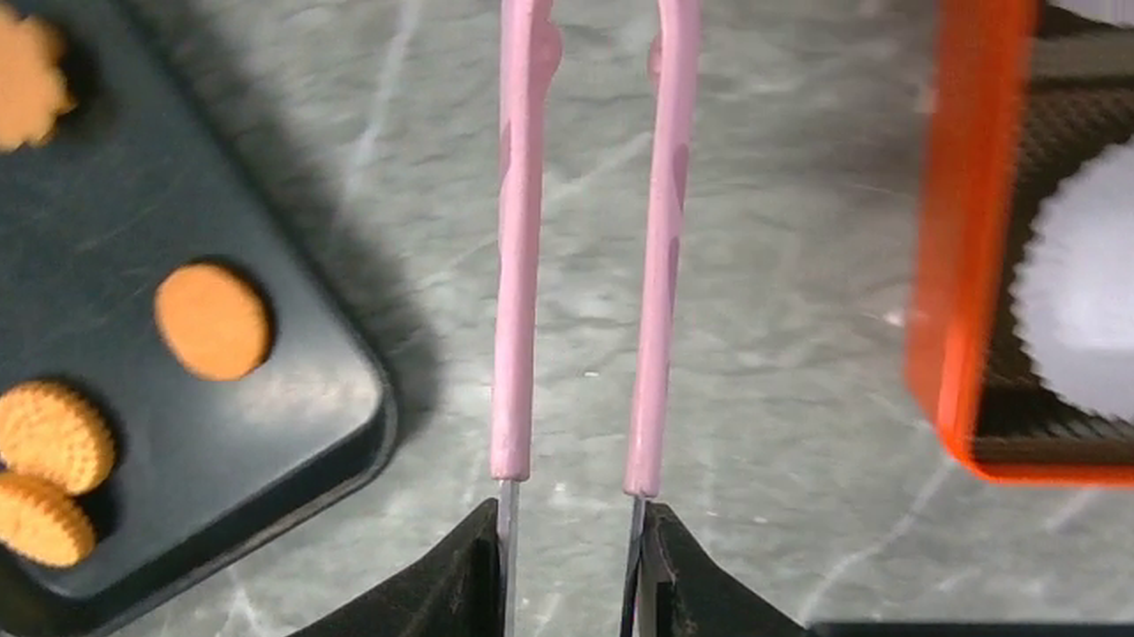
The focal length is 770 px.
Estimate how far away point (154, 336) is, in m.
0.293
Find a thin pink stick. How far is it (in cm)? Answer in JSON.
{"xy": [673, 53], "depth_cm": 13.6}
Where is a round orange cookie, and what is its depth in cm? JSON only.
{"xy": [211, 309], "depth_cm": 27.6}
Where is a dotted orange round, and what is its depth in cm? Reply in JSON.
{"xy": [50, 433], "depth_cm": 30.2}
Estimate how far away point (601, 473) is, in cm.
29.1
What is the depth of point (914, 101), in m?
0.228
